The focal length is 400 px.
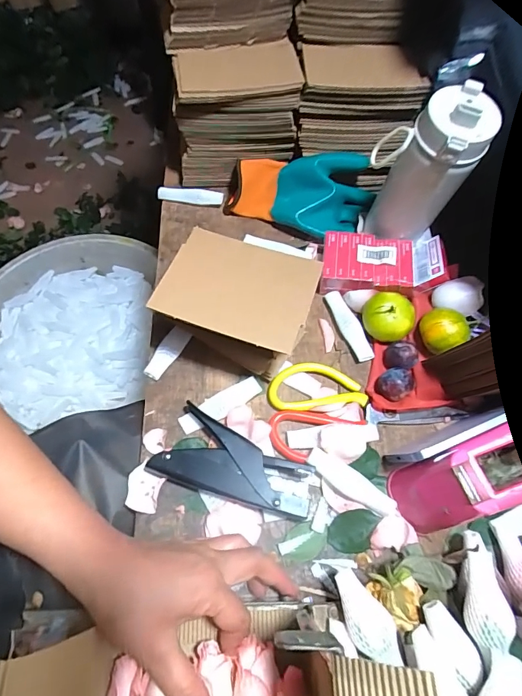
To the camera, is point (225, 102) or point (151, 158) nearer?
point (225, 102)

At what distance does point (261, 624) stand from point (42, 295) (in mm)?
1005

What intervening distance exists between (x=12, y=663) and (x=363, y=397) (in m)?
0.340

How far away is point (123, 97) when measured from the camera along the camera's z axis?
192.1 centimetres

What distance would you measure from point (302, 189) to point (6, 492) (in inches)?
17.09

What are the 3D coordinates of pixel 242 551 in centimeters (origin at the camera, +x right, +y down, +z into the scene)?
(-1.5, 16.7, 33.2)

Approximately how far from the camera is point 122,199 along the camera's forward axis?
1.572m

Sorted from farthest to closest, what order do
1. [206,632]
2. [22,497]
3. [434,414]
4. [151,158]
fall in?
1. [151,158]
2. [434,414]
3. [206,632]
4. [22,497]

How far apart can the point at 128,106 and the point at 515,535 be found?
7.279ft

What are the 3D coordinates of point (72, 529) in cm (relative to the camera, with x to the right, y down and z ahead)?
(-12.8, 12.3, 27.3)

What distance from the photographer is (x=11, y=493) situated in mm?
268

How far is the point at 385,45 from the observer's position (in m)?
0.459

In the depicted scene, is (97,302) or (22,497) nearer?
(22,497)

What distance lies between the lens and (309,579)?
0.360 meters

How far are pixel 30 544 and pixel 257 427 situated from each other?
21.0 centimetres

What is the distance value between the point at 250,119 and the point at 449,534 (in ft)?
1.614

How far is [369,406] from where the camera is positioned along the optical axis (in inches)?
16.52

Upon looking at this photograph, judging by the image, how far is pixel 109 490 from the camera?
1.290ft

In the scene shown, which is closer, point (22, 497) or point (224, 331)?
point (22, 497)

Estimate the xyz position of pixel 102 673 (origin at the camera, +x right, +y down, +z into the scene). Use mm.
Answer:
(-108, 222, 275)

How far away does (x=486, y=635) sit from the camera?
0.288 m

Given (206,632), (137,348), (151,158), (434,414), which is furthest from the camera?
(151,158)

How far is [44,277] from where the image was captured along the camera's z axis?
1083mm
